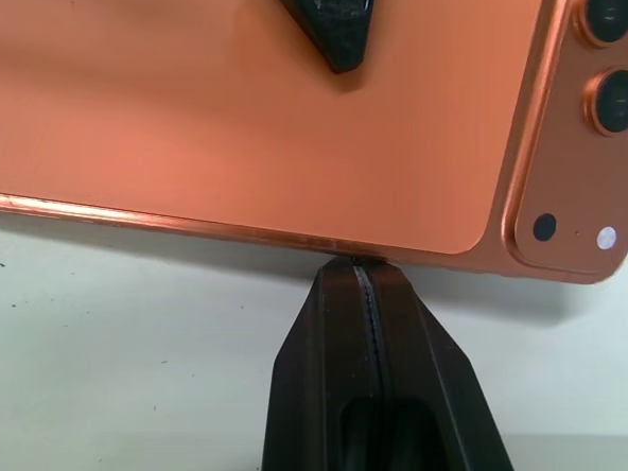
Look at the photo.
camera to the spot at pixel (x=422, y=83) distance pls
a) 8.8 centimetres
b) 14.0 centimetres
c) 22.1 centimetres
a
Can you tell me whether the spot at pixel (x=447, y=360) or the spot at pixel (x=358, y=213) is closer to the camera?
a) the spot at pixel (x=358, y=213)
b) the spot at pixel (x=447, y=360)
b
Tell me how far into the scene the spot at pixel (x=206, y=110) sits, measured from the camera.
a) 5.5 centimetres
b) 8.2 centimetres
b
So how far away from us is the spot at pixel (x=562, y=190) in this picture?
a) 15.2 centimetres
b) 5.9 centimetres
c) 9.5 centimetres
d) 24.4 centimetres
c
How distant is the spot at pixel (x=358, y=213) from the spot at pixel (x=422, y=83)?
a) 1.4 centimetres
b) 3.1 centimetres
b
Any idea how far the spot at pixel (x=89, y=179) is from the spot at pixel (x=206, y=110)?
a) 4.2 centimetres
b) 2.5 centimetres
b
